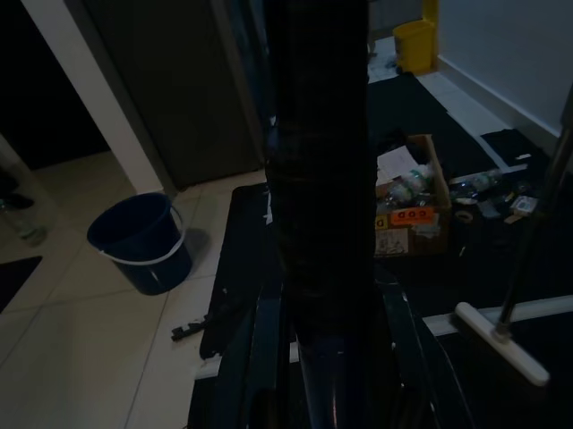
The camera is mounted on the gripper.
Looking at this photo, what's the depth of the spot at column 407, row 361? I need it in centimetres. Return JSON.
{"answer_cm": 6.9}
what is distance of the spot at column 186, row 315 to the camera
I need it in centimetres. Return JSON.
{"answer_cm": 115.7}
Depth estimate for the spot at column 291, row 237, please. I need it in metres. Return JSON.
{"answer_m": 0.077}
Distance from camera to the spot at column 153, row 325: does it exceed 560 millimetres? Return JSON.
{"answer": true}
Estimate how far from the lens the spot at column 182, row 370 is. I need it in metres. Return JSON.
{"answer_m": 0.998}
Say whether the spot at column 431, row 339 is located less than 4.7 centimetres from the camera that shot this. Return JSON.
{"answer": false}
